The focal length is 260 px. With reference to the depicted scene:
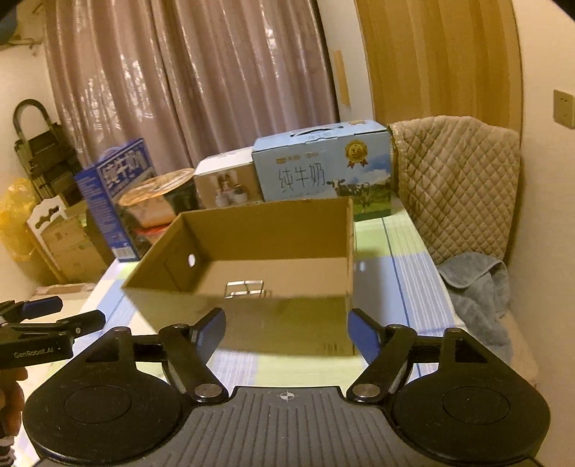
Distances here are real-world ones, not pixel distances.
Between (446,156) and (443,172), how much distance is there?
1.66 inches

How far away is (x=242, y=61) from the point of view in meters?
1.159

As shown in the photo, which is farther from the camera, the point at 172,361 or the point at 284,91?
the point at 284,91

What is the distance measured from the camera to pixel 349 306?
271 millimetres

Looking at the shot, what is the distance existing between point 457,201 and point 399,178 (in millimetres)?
193

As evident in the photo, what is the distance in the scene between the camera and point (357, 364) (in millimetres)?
330

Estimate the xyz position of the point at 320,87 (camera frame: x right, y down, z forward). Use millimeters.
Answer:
(175, -862, 1242)

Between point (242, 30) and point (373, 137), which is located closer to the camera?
point (373, 137)

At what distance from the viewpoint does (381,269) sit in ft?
1.509

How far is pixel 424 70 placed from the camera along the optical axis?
0.489 m

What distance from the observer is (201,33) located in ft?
3.481

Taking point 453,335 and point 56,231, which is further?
point 56,231

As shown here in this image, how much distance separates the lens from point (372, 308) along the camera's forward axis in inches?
15.69

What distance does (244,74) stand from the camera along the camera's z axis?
1.201m

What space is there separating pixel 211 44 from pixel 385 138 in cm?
128.2

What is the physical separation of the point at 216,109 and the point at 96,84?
2.949 ft

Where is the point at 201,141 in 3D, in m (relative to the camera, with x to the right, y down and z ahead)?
(-0.494, -0.615, 1.404)

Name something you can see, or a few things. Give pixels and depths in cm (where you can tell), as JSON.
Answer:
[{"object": "metal wire clip", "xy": [246, 289]}, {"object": "grey towel", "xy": [477, 287], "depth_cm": 60.9}, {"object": "open cardboard box", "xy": [288, 323], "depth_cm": 30.9}]
